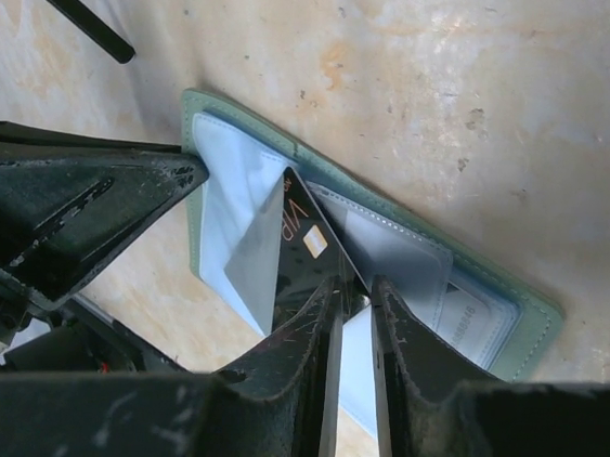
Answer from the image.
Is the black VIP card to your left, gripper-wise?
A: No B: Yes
B
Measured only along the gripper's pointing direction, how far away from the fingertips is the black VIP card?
1.5 cm
